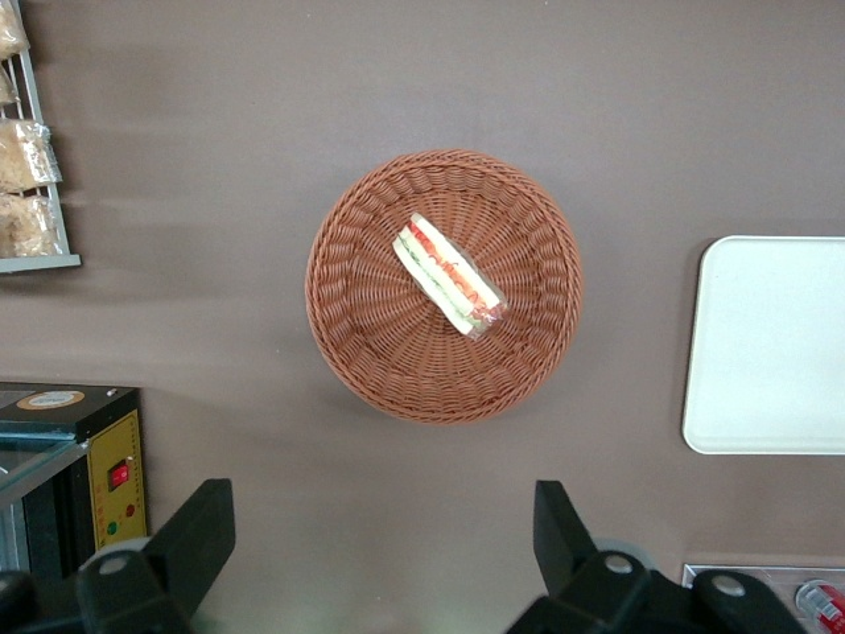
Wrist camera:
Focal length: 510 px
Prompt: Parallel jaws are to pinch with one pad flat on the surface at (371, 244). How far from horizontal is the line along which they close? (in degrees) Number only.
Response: 85

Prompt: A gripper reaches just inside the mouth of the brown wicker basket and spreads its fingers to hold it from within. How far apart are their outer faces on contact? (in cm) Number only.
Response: 27.3

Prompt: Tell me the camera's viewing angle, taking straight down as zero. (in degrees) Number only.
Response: 10

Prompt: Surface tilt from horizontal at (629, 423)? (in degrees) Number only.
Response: 0

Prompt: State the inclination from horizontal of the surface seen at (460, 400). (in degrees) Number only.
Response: 54

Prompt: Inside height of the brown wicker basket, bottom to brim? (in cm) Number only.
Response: 4.7

